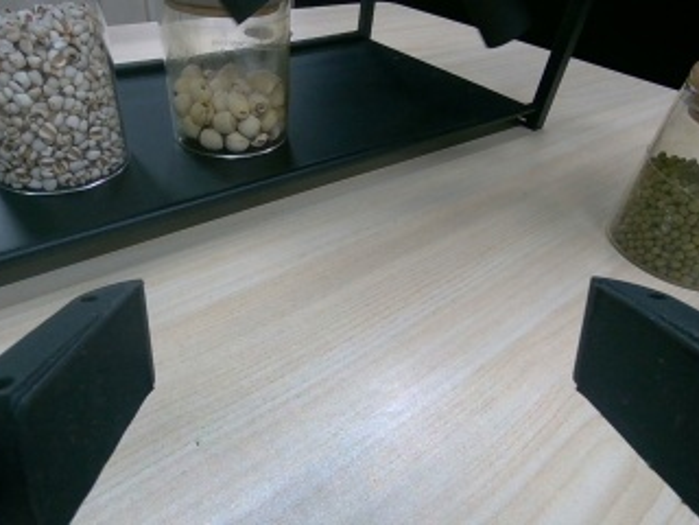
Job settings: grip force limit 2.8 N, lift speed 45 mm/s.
Range to point (182, 33)? (in cm) A rough figure will do. Digits only.
21
What's the camera's distance to point (121, 451)? (in cm) A rough figure will do. Digits only.
12
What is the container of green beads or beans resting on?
It is resting directly on the pale wood-grain tabletop.
Of the short jar at (228, 92) and point (309, 73), is the latter farther from the camera? Return a boolean.
True
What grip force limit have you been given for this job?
2.8 N
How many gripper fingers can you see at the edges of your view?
I can see two gripper fingers, one on each side.
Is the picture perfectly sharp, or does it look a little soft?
It looks a little soft and grainy, though the main objects are still easy to make out.
nearer the camera? the tall jar at (36, 99) or point (621, 475)
point (621, 475)
